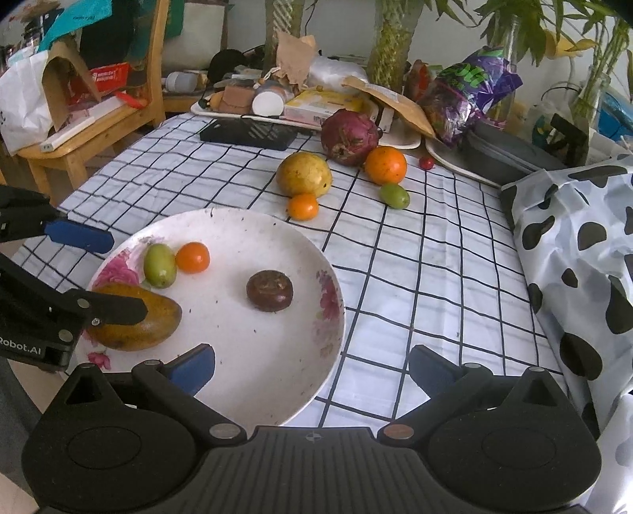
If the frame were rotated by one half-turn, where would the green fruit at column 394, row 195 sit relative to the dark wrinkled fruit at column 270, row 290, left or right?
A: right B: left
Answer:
B
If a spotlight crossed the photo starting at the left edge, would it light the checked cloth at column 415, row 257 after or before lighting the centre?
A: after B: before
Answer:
A
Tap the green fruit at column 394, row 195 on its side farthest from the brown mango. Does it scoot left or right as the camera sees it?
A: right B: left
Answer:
B
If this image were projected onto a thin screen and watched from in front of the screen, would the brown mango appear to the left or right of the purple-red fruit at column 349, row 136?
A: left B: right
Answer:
A
